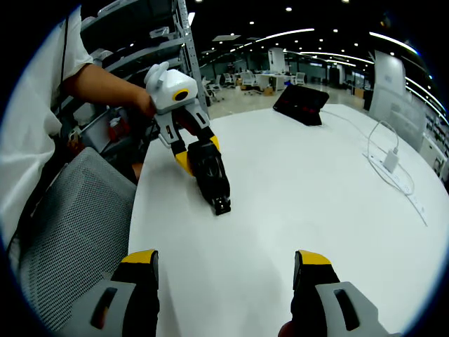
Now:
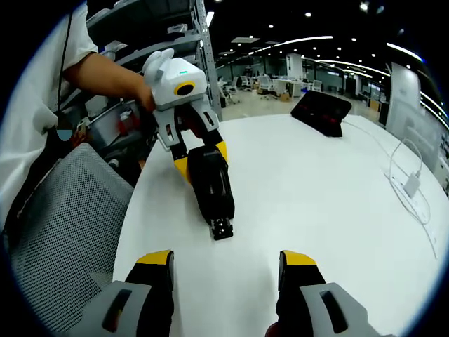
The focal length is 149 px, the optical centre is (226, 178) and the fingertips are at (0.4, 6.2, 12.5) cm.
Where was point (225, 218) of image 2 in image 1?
[223, 196]
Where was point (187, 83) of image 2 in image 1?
[183, 90]
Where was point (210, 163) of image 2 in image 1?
[207, 152]
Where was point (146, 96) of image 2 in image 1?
[145, 103]
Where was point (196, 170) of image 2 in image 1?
[196, 160]
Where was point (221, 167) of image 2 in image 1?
[216, 154]
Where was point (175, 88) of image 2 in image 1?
[173, 94]
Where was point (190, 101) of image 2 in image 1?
[184, 105]
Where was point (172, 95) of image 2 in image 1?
[170, 101]
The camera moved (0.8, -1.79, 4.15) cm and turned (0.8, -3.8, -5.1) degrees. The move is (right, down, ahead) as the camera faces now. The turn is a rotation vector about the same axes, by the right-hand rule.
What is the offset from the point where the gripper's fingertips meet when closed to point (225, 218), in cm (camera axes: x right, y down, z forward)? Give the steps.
Match in image 1: (223, 196)
Lens distortion: small
Corrected for the turn = (223, 196) rotated by (-0.8, 3.8, 5.1) degrees = (231, 198)
Shift in y = 198 - 218 = -20 px
Pixels from centre = 198 - 178 = 20 px
Depth = (focal length * move down - pixels from centre * move ahead) / shift = (149 * (-1.79) - 20 * 4.15) / (-20) = (-266.71 - 83) / (-20) = -349.71 / (-20) = 17.5 cm
Right of the camera ~ -0.1 cm
Down from the camera ~ 4.9 cm
From the fingertips = (right, down, depth) - fingertips = (-0.1, 4.9, 17.5) - (0.4, 6.2, 12.5) = (-0.5, -1.3, 5.0) cm
Would the fingertips close on that exact spot? no
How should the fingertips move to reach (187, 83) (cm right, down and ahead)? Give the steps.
Match in image 1: (183, 90)
Lens distortion: significant, but it mostly cancels in the depth
Corrected for the turn = (183, 90) rotated by (-0.8, 3.8, 5.1) degrees = (201, 91)
Shift in x = 201 - 187 = 14 px
Pixels from centre = 201 - 226 = -25 px
Depth = (focal length * move right - pixels from centre * move ahead) / shift = (149 * 0.8 - (-25) * 4.15) / 14 = (119.2 - (-103.75)) / 14 = 222.95 / 14 = 15.9 cm
Right of the camera ~ -5.0 cm
Down from the camera ~ -12.2 cm
From the fingertips = (right, down, depth) - fingertips = (-5.0, -12.2, 15.9) - (0.4, 6.2, 12.5) = (-5.4, -18.4, 3.4) cm
Would the fingertips close on that exact spot? no
